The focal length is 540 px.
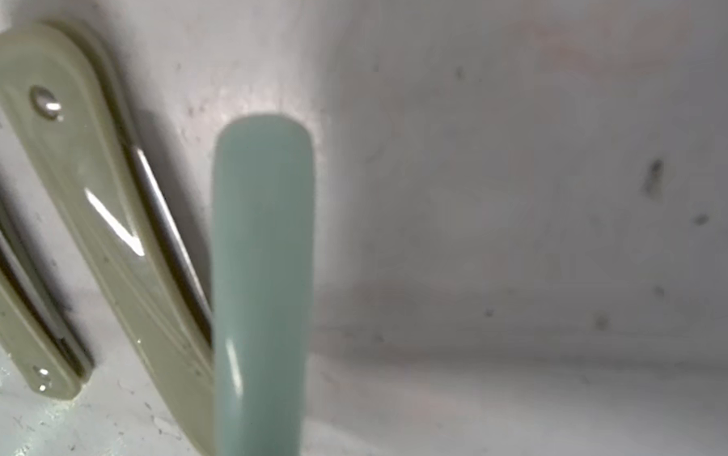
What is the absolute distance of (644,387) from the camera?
8.7cm

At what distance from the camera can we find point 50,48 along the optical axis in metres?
0.071

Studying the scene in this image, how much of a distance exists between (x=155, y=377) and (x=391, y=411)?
4.9cm

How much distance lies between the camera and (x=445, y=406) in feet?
0.339

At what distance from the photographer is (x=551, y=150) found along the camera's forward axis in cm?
7.0

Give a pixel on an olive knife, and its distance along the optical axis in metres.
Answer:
(86, 214), 0.088 metres

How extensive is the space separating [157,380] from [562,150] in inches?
3.46

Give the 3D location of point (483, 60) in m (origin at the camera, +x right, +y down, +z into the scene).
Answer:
(0.013, -0.018, 0.065)

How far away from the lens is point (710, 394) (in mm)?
85

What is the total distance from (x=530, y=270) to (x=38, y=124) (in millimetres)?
77

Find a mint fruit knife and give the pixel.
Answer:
[264, 256]

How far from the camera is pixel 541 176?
7.2 centimetres

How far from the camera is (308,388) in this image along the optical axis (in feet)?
0.372

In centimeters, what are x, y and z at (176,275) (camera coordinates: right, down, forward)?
(-3.5, 0.8, 9.6)

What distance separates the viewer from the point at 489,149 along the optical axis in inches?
2.82

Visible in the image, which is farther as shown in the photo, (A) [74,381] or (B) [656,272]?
(A) [74,381]

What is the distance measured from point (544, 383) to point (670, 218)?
3.2 centimetres

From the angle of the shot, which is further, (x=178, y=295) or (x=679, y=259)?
(x=178, y=295)
